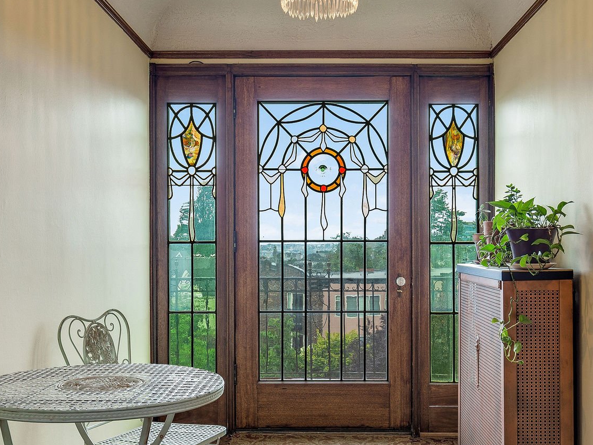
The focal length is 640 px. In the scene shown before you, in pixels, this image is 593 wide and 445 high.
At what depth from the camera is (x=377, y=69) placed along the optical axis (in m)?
4.53

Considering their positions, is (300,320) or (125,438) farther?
(300,320)

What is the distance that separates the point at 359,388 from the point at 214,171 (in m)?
1.85

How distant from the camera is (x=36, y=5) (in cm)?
274

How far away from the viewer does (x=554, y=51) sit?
3298mm

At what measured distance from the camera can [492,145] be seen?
4.47 m

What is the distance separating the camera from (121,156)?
3.87 meters

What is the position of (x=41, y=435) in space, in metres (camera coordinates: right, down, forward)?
(-1.07, 0.89, 2.66)

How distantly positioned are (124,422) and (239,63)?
8.27 ft

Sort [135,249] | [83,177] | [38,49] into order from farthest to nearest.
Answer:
[135,249] → [83,177] → [38,49]

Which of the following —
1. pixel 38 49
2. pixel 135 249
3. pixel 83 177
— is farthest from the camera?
pixel 135 249

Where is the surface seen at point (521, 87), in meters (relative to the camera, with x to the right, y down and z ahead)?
(1.37, -0.82, 3.86)

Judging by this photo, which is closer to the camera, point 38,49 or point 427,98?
point 38,49

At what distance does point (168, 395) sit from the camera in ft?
6.65

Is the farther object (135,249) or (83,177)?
(135,249)

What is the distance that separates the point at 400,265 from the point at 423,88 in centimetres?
126

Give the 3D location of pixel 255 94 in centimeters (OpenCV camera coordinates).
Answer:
(-28, -90, 455)

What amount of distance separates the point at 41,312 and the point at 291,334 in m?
2.10

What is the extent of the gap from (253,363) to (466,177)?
2.01 meters

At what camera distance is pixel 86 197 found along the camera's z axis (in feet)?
10.8

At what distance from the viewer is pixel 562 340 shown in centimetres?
283

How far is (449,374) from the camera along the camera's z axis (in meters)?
4.43

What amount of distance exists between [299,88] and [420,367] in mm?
2147
